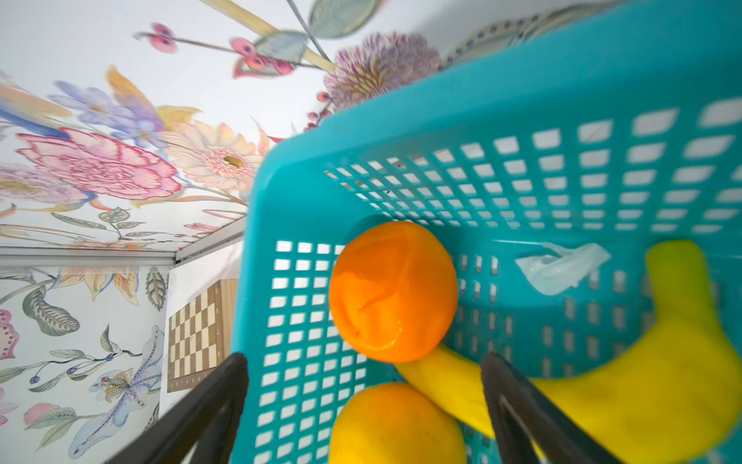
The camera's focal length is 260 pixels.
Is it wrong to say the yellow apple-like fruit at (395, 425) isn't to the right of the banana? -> No
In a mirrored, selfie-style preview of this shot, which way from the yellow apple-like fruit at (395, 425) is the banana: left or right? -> Left
